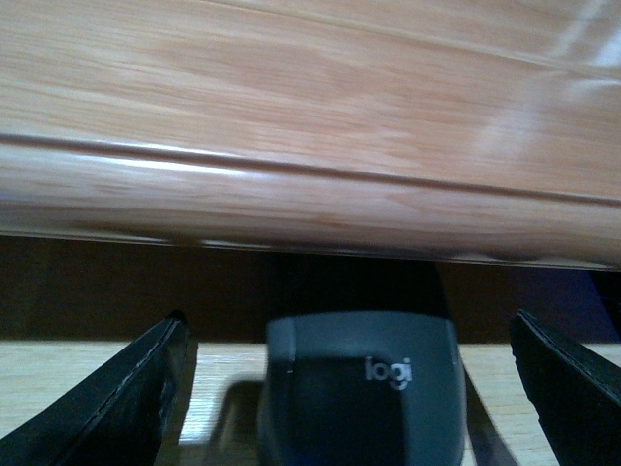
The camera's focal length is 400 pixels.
Q1. I want to know how far pixel (x=495, y=16) is from the grey mouse seen at (x=362, y=392). Roughly is fine. Tell me briefly.
A1. That's roughly 11 centimeters.

Q2. Pixel (x=352, y=69) is less than 19 centimeters from camera, true? True or false?
A2. True

Q3. Based on this photo, what's the distance between pixel (x=66, y=413) and pixel (x=228, y=133)? Roughly is fine. Tell me briefly.
A3. Around 5 centimeters, point to point.

